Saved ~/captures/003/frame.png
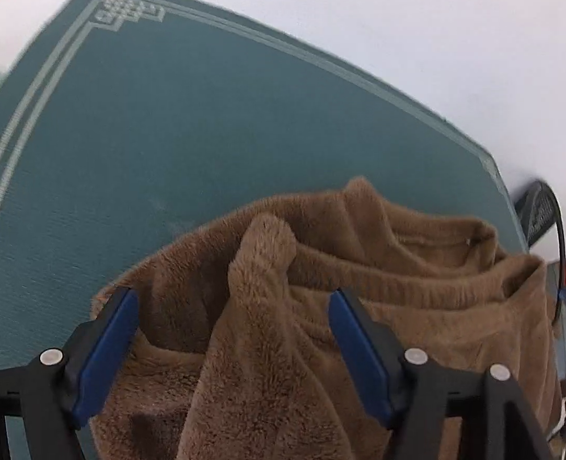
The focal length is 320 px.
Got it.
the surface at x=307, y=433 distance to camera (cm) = 9.6
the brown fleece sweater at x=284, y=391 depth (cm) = 10.2
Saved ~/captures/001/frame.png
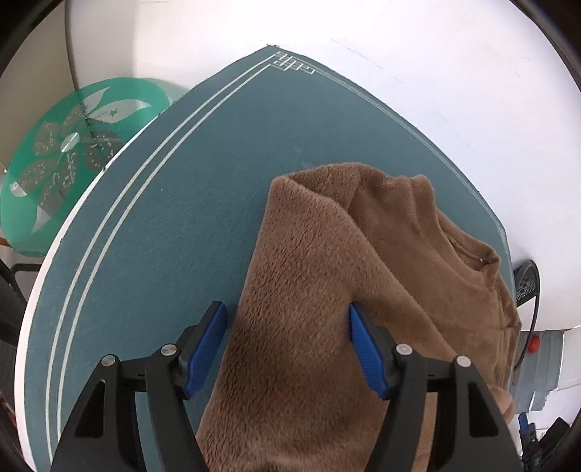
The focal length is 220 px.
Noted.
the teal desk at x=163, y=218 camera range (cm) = 11.8
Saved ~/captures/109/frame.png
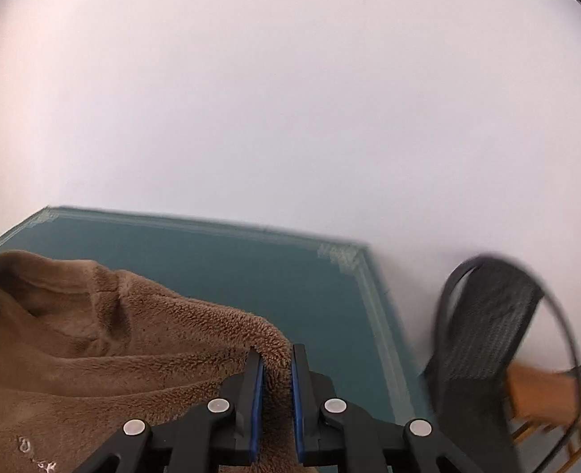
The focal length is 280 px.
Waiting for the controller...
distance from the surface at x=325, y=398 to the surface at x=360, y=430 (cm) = 2.2
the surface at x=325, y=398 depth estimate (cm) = 8.0
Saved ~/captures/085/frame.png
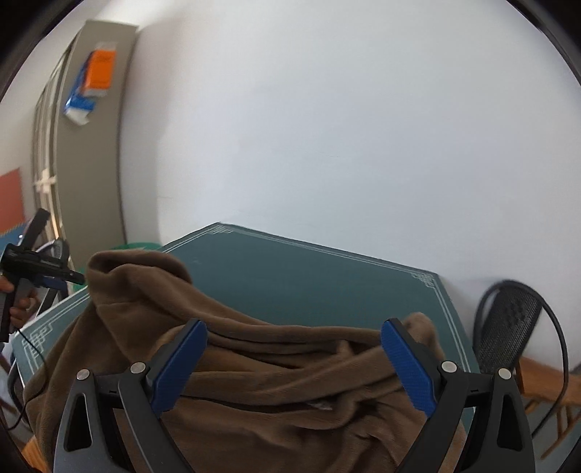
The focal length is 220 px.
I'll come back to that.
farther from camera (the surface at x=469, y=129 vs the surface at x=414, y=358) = surface at x=469, y=129
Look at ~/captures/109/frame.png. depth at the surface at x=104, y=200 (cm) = 53.1
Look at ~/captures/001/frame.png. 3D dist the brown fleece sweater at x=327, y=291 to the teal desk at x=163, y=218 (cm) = 10.2
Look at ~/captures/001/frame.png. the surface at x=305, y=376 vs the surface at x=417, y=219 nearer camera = surface at x=305, y=376
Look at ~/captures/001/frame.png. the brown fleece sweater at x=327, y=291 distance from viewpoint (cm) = 10.7
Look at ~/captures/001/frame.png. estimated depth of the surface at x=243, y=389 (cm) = 8.6
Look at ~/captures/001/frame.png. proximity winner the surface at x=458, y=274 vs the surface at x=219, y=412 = surface at x=219, y=412
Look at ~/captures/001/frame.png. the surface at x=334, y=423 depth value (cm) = 8.8
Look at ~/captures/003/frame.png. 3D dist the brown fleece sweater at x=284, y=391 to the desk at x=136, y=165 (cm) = 13.4
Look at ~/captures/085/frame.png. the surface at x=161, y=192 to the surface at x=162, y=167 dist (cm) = 11.1
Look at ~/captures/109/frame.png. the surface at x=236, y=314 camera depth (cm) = 11.8
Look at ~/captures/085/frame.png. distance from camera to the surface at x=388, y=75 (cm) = 46.2
